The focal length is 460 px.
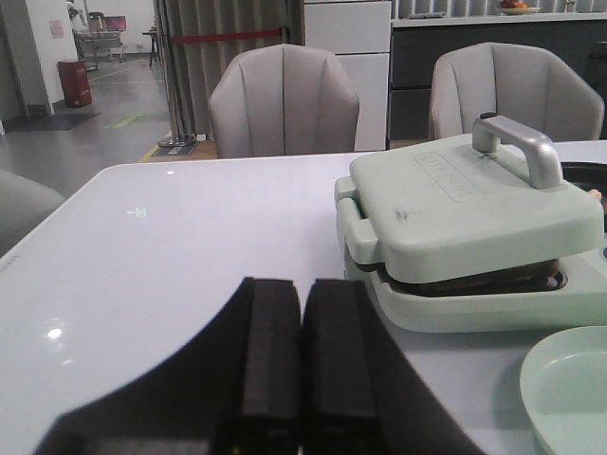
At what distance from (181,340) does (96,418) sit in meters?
0.367

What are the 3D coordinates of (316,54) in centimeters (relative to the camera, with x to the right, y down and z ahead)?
(4.0, -50.1, 153.7)

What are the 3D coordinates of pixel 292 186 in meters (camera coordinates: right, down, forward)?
(-0.019, -0.033, 0.768)

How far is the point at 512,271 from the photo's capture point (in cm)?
36.2

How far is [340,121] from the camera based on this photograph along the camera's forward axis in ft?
4.978

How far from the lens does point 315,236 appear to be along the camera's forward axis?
0.592 meters

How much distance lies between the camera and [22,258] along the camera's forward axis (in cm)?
56.8

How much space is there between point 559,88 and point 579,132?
0.446 ft

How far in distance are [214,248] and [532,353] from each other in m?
0.363

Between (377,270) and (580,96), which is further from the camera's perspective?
(580,96)

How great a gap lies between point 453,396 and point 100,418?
0.325m

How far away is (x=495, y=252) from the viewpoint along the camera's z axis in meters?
0.340

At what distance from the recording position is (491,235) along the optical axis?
13.36 inches

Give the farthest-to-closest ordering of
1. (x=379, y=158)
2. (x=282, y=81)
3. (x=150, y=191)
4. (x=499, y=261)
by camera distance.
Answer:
(x=282, y=81) > (x=150, y=191) > (x=379, y=158) > (x=499, y=261)

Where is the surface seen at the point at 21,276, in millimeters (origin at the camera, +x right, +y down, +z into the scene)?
(-318, 79, 527)

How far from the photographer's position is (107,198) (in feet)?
2.451

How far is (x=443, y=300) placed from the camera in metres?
0.350

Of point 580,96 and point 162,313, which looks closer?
point 162,313

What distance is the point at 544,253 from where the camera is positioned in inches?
13.42

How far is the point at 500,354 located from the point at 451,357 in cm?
3.9

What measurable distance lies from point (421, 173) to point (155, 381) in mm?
419

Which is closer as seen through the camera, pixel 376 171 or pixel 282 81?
pixel 376 171

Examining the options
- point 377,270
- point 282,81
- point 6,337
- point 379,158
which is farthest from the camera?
point 282,81
